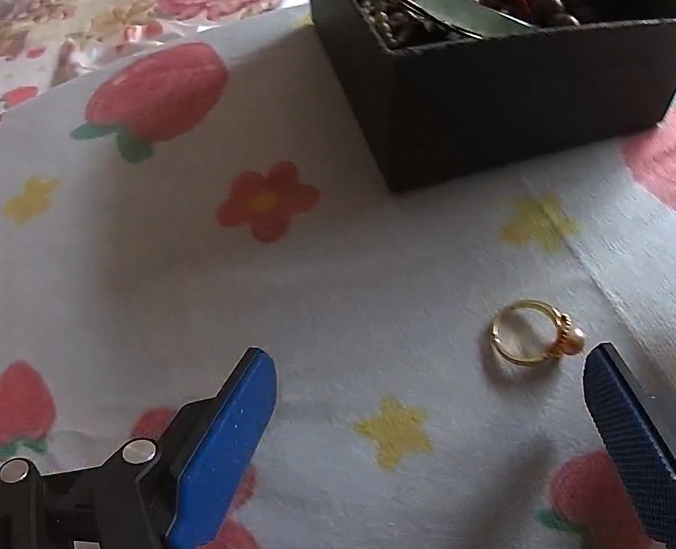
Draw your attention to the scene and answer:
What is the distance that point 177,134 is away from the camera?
189 mm

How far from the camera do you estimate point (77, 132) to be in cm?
20.1

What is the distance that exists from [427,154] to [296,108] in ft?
0.229

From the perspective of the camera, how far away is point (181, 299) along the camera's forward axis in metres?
0.149

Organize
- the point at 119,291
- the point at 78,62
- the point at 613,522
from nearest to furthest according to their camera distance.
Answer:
the point at 613,522
the point at 119,291
the point at 78,62

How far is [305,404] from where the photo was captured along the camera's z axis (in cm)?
12.8

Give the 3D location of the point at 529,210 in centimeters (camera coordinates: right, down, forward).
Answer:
(6.4, -2.1, 15.1)

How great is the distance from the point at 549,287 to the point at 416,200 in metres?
0.052

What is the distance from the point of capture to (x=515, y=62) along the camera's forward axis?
4.70 inches

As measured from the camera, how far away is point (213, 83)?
205 millimetres

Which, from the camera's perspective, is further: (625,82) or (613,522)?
(625,82)

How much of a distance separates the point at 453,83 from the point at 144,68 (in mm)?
176

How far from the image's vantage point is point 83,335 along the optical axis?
0.479 ft

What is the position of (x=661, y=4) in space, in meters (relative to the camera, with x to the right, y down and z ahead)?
(0.122, -0.105, 0.134)

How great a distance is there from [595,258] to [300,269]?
3.71 inches

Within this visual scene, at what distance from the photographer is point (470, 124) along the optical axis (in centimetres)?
13.8

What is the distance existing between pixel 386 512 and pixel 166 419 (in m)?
0.066

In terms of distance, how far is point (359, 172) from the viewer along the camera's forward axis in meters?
0.167

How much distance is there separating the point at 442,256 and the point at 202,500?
0.100m

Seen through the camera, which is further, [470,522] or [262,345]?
[262,345]

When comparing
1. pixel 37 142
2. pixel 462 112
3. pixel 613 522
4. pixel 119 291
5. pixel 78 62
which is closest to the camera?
pixel 613 522

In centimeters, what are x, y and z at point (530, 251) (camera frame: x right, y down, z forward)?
(6.0, -0.7, 14.2)
